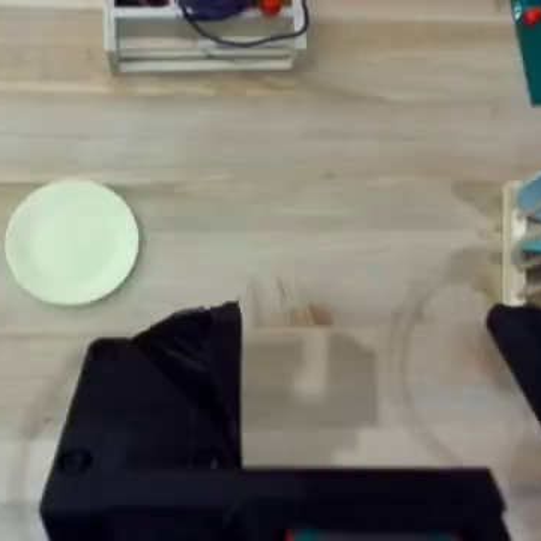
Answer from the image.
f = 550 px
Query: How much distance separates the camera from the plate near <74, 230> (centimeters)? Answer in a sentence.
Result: The plate near <74, 230> lies at roughly 49.3 cm from the camera.
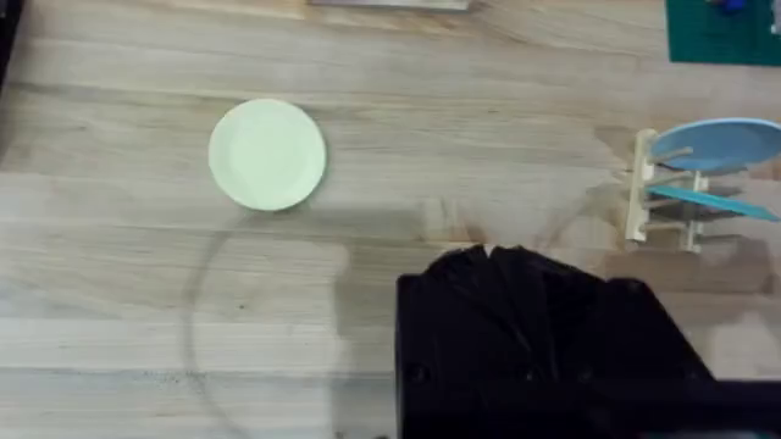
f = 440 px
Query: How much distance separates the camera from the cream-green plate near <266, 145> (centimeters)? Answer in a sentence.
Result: The cream-green plate near <266, 145> lies at roughly 45.7 cm from the camera.
